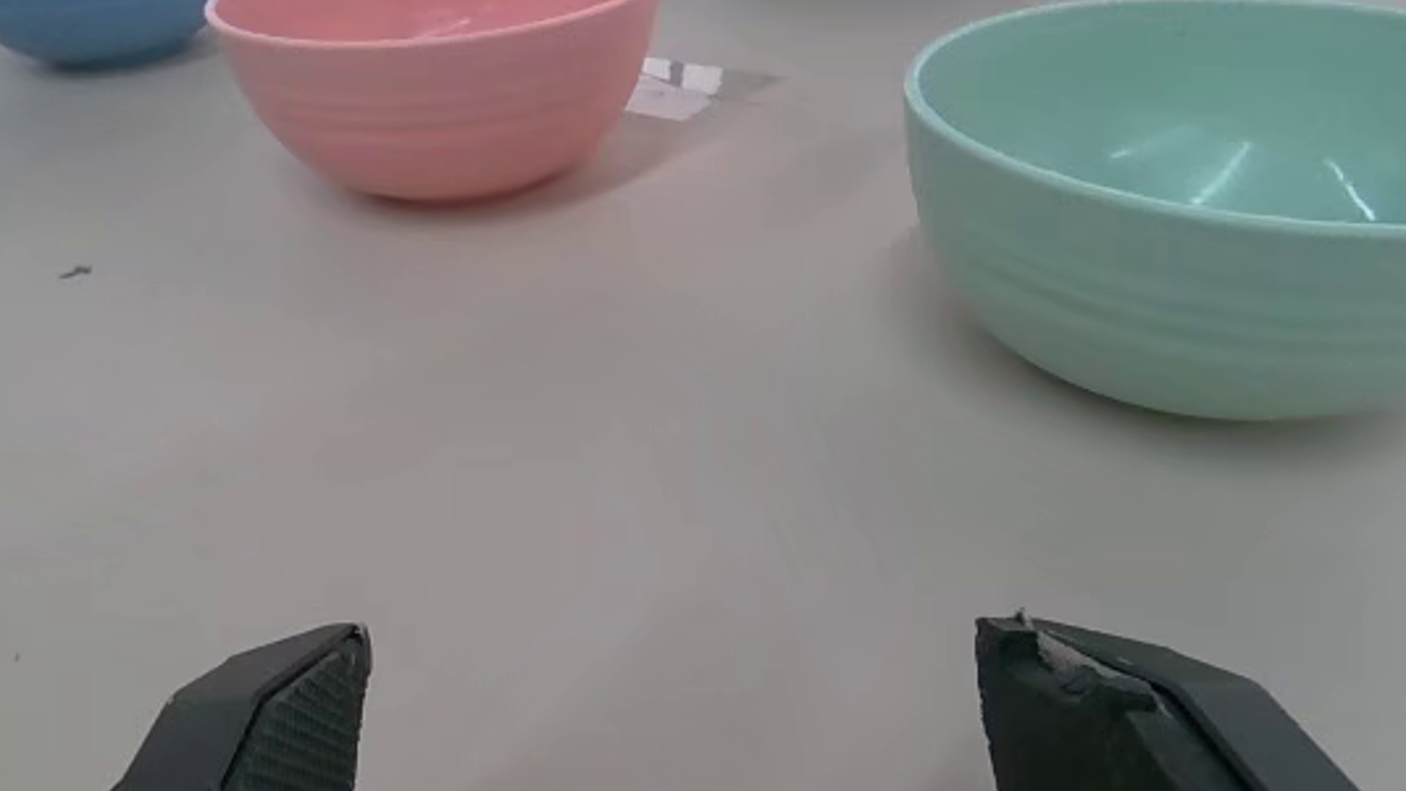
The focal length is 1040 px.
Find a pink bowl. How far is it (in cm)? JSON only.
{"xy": [453, 67], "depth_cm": 25.2}
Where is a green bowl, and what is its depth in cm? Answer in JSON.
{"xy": [1241, 153], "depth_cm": 25.0}
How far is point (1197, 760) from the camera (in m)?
0.069
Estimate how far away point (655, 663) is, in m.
0.166
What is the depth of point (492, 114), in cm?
26.6
